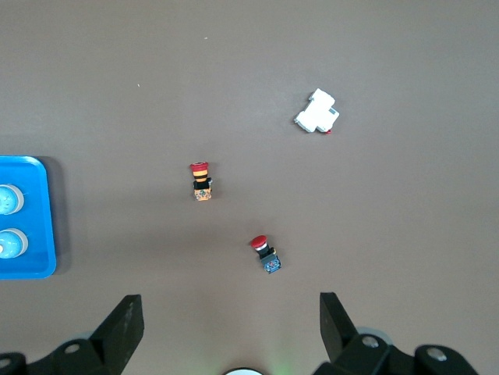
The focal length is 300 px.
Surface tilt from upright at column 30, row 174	88 degrees
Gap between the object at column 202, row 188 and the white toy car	195 mm
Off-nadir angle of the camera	9 degrees
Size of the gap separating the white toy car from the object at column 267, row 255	237 mm
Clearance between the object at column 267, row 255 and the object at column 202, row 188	131 mm
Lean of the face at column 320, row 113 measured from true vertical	89 degrees
